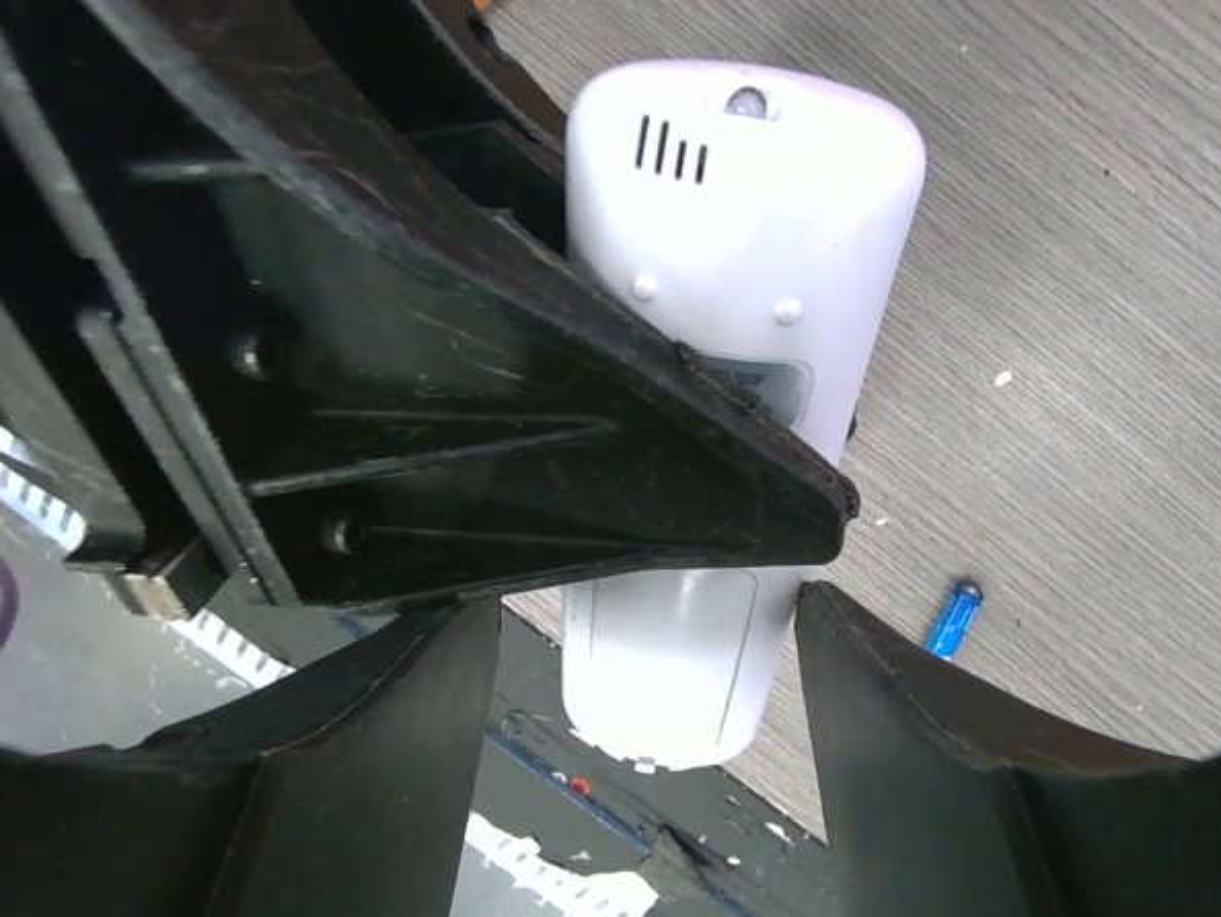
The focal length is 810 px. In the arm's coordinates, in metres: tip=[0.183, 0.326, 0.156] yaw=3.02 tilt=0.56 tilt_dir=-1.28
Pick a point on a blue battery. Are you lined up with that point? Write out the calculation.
Blue battery: pixel (960, 607)
Going straight down, the gripper lands at: (645, 590)
Offset right in the image: about 0.076 m
Offset up in the image: about -0.065 m
Image right, in the arm's axes = (cos(yaw), sin(yaw)) = (cos(3.02), sin(3.02)) = (-0.993, 0.121)
Image up, in the arm's axes = (-sin(yaw), cos(yaw)) = (-0.121, -0.993)
Move = offset right * image right + offset up * image up = 0.076 * (-0.993, 0.121) + (-0.065) * (-0.121, -0.993) = (-0.068, 0.074) m
Goal = tip + move = (0.183, 0.326) + (-0.068, 0.074) = (0.115, 0.400) m
Length of the move = sqrt((-0.068)^2 + 0.074^2) = 0.100 m
Lined up (within 0.02 m)? 0.100 >= 0.02, so no
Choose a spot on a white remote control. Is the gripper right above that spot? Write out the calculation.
White remote control: pixel (743, 196)
Going straight down, the gripper lands at: (645, 590)
Offset right in the image: about 0.020 m
Offset up in the image: about 0.069 m
Image right, in the arm's axes = (cos(yaw), sin(yaw)) = (cos(3.02), sin(3.02)) = (-0.993, 0.121)
Image up, in the arm's axes = (-sin(yaw), cos(yaw)) = (-0.121, -0.993)
Move = offset right * image right + offset up * image up = 0.020 * (-0.993, 0.121) + 0.069 * (-0.121, -0.993) = (-0.028, -0.066) m
Goal = tip + move = (0.183, 0.326) + (-0.028, -0.066) = (0.155, 0.260) m
Length of the move = sqrt((-0.028)^2 + (-0.066)^2) = 0.072 m
Lined up (within 0.02 m)? 0.072 >= 0.02, so no
